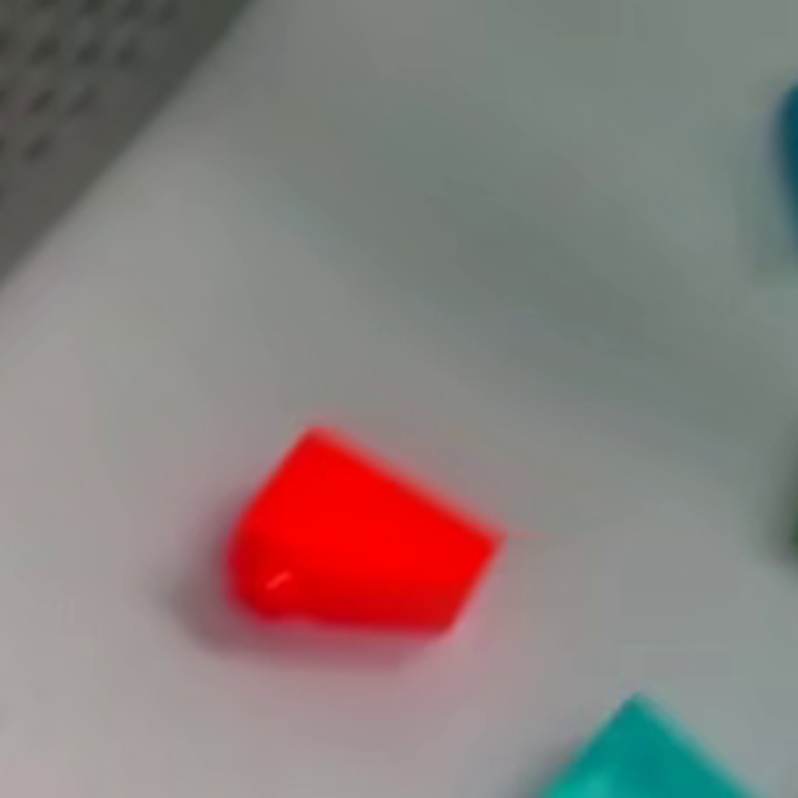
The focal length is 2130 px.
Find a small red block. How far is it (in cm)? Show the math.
Location: (337, 547)
Opposite edges: (255, 501), (453, 621)
Span in the image = √((453 - 255)² + (621 - 501)²) = 232 px
Actual span ≈ 3.2 cm
Distance from the camera = focal length × actual span / span in the image = 2130 × 3.2 / 232 = 29.4 cm
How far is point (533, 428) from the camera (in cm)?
32.6
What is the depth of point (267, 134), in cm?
34.1
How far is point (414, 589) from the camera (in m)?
0.290
